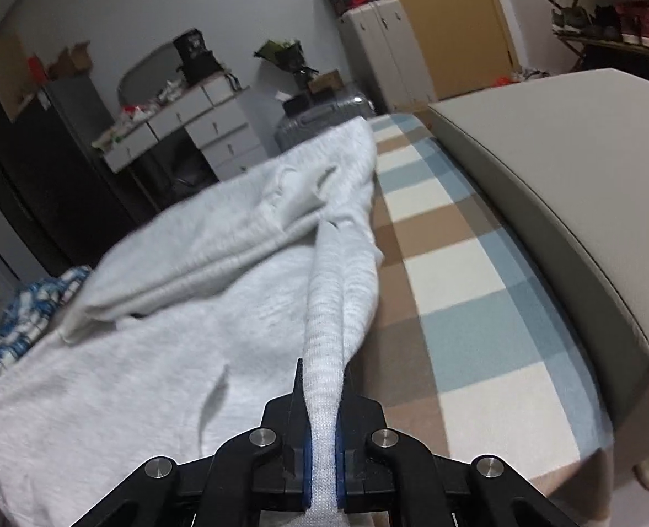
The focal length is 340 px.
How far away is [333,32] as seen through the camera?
1.63 m

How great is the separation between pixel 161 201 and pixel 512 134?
2102 millimetres

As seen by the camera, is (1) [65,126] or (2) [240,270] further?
(1) [65,126]

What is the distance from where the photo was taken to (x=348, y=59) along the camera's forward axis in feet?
5.62

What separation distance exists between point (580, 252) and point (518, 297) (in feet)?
0.19

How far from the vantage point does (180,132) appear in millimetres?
1895

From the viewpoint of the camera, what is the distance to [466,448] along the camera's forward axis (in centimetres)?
13.6

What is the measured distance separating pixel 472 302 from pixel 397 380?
0.07 metres

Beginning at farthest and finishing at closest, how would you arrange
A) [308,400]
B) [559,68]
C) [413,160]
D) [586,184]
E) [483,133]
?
[559,68] > [413,160] > [483,133] > [586,184] > [308,400]

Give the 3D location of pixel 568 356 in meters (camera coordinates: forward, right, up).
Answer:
(0.146, 0.132, -0.049)

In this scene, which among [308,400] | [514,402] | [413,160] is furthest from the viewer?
[413,160]

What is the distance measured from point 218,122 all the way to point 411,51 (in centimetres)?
100.0

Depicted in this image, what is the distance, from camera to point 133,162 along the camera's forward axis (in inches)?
70.58

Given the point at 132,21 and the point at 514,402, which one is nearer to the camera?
the point at 514,402

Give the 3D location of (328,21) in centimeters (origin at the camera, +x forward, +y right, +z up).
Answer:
(158.7, 2.1, 137.5)

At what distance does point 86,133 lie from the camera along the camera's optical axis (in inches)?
63.54

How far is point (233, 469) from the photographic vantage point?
0.07 meters

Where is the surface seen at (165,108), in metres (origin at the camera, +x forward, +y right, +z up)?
(1.512, -0.823, 0.815)

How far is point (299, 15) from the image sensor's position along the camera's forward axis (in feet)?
5.12

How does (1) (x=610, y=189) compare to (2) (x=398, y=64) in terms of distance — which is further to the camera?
(2) (x=398, y=64)

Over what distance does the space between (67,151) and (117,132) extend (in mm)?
369

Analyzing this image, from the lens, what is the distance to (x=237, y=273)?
29.1 centimetres

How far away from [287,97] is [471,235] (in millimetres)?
1655
